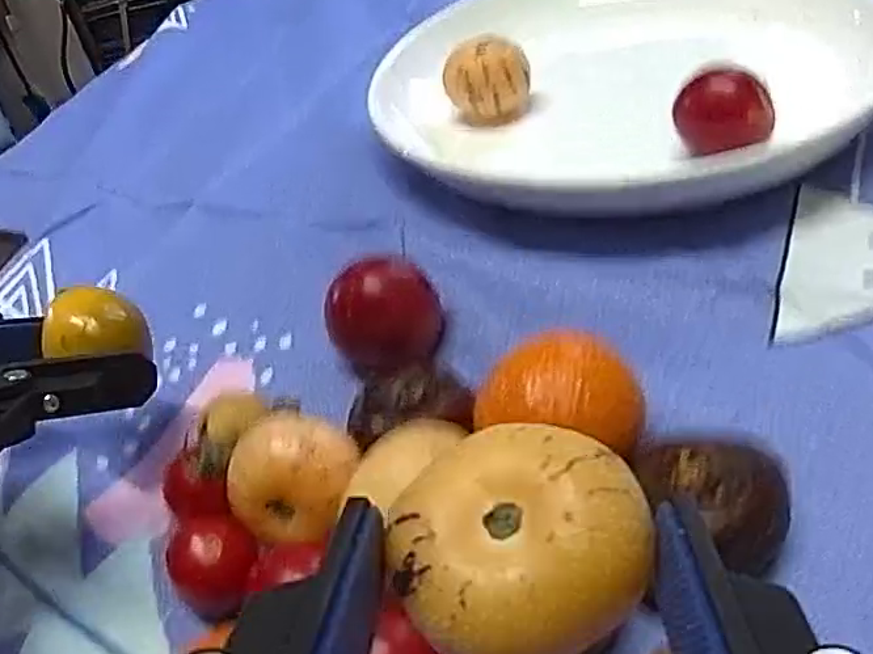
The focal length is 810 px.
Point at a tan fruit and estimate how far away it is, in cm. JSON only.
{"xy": [523, 548], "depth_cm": 11.7}
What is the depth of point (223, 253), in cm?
35.7
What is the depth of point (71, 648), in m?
0.206
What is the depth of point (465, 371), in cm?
26.8
